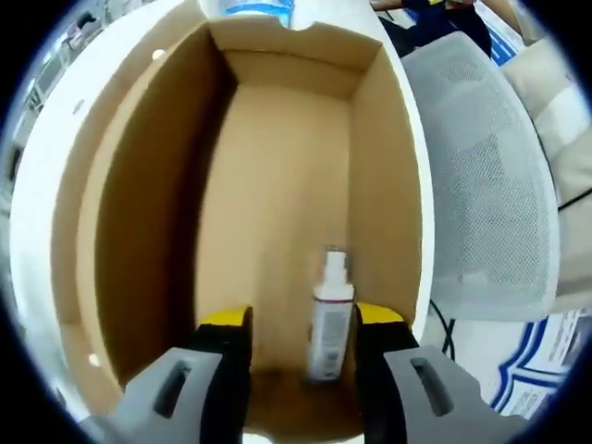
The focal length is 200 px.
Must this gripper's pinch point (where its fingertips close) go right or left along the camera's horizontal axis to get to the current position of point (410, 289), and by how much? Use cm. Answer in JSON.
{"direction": "right", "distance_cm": 5.4}

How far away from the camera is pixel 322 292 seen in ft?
0.420

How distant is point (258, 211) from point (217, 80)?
14.5cm

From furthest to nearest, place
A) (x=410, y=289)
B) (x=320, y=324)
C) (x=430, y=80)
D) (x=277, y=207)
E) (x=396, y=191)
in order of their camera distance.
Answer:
1. (x=430, y=80)
2. (x=277, y=207)
3. (x=320, y=324)
4. (x=396, y=191)
5. (x=410, y=289)

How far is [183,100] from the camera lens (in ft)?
0.345

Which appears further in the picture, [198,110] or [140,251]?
[198,110]

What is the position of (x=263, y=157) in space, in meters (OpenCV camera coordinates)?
(-0.035, -0.054, 0.161)

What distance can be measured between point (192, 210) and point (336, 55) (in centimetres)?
18.5

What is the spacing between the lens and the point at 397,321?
8.0 cm

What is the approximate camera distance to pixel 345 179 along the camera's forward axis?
0.172m

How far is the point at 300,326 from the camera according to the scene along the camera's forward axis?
145 millimetres

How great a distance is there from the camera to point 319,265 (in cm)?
15.6

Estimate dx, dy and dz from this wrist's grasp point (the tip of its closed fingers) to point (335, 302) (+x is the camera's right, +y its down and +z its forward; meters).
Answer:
(0.025, 0.006, 0.002)

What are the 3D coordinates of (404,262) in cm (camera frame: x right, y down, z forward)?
(5.1, 2.1, 8.8)

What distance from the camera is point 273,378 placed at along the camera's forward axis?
12.5 cm

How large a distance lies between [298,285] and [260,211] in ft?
0.218

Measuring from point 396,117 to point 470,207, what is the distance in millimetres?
181

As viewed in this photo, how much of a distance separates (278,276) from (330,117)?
16.1 centimetres

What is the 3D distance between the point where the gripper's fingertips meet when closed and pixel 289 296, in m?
0.027

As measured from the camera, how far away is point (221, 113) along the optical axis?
15.9 centimetres

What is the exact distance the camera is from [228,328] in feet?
0.243

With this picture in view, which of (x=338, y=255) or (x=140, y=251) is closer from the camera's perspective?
(x=140, y=251)

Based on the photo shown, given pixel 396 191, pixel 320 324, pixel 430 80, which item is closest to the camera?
pixel 396 191

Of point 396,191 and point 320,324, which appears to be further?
point 320,324

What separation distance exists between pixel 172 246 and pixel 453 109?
0.392m

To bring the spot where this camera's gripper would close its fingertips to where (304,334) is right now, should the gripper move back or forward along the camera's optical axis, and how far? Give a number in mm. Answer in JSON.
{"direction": "forward", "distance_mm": 20}

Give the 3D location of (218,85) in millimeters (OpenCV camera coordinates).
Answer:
(-85, -136, 149)
